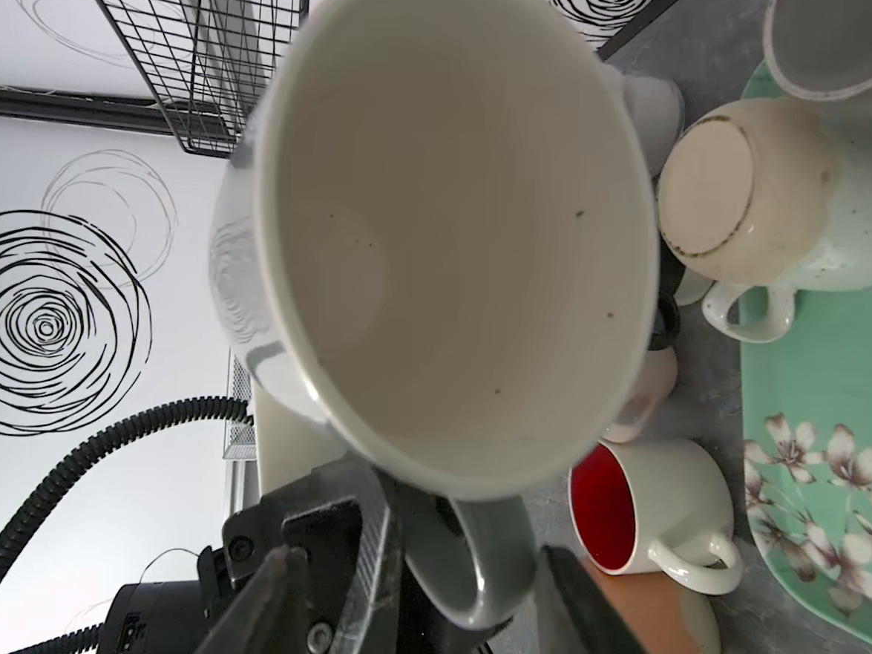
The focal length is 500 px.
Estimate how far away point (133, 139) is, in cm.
80.1
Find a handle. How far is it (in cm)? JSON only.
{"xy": [784, 302], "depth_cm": 29.0}
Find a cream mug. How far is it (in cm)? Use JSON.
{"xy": [799, 200], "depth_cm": 21.9}
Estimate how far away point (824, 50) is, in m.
0.178
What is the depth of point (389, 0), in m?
0.082
